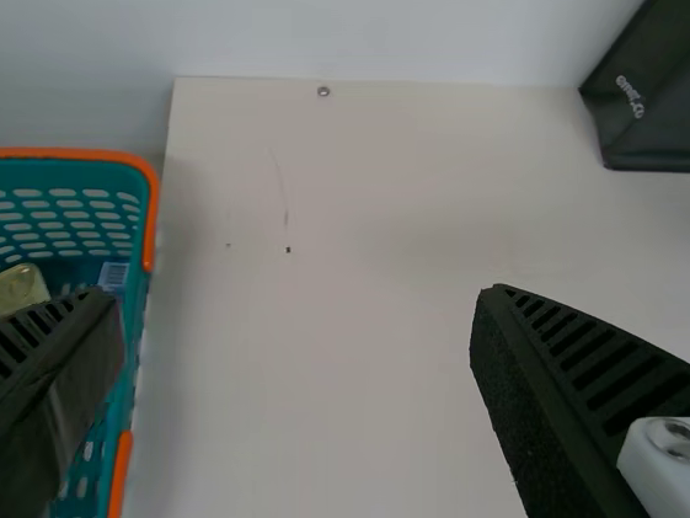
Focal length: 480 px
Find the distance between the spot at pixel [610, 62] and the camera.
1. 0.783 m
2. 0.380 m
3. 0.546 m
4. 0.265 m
3
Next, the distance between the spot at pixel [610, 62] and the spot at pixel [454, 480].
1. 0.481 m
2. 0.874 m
1
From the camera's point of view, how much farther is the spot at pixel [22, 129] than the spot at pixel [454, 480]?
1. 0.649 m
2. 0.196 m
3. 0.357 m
2
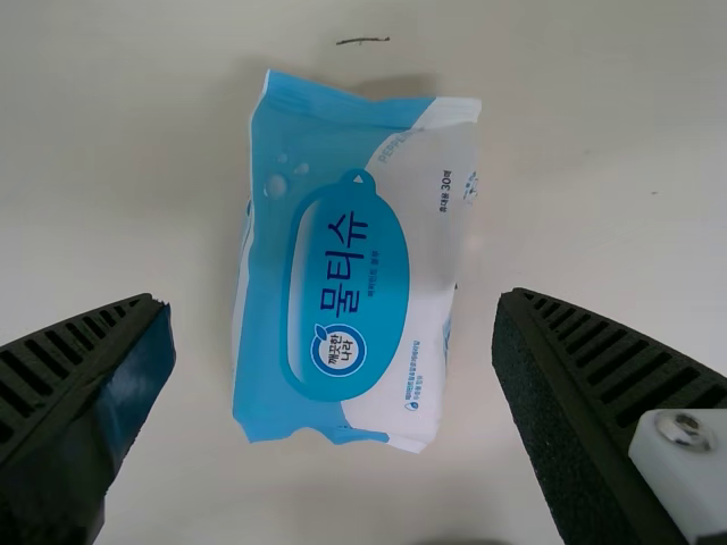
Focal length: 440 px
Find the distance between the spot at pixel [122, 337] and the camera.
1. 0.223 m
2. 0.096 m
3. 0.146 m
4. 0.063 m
2
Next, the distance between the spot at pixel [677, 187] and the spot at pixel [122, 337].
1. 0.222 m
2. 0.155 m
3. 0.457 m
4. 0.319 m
1
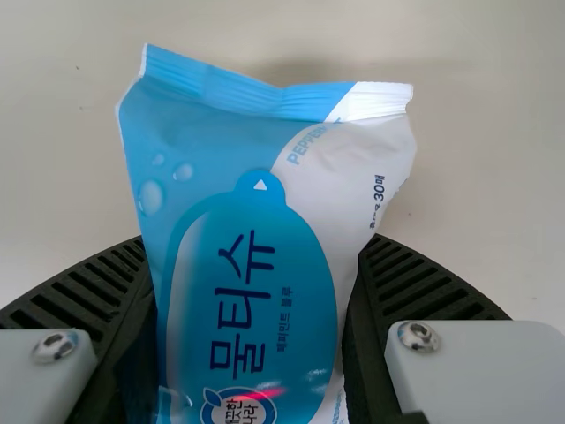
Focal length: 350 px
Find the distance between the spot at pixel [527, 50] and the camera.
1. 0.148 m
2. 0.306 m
1
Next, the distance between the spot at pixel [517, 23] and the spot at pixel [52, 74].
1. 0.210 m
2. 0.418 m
1
